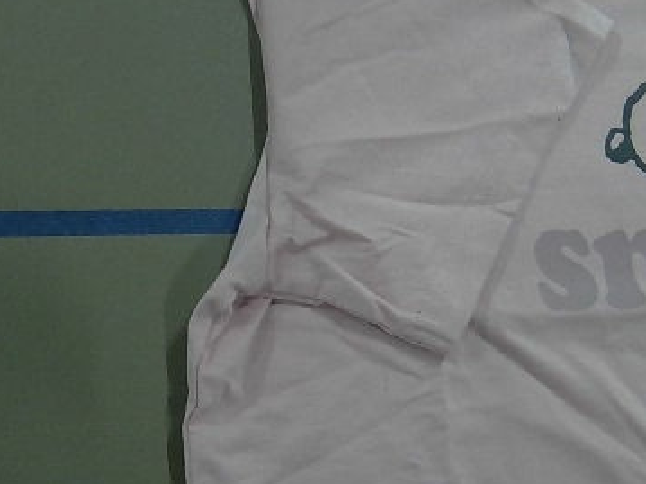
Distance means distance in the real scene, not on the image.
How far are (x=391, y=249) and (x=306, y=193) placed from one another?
1.58 inches

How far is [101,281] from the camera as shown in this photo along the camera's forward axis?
1.013 ft

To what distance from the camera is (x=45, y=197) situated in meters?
0.312

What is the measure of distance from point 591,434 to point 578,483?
20 millimetres

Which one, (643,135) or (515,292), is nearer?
(515,292)

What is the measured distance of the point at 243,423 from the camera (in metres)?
0.306

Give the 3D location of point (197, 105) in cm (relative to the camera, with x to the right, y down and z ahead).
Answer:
(-5.1, -5.5, 33.5)

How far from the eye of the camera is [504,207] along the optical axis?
0.350 meters

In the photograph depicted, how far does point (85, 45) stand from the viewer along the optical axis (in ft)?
1.083

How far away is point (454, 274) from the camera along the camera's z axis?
337 millimetres

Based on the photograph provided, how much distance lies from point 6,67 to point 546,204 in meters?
0.225

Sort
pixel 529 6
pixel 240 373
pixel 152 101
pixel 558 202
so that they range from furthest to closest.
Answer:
pixel 529 6 → pixel 558 202 → pixel 152 101 → pixel 240 373

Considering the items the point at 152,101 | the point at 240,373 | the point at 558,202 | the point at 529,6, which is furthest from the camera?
the point at 529,6

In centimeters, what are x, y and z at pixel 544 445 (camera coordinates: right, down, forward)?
(8.6, 7.9, 33.0)

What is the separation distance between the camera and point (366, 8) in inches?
14.26

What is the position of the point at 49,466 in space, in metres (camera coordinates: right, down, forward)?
(-0.096, 0.079, 0.289)

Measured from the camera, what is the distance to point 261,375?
0.312 m

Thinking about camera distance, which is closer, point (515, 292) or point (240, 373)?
point (240, 373)

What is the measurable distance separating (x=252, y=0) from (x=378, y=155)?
0.084 metres

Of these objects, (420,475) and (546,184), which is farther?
(546,184)

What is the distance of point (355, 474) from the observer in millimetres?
311

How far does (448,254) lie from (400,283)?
2.4cm

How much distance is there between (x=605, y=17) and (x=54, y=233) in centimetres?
26.2
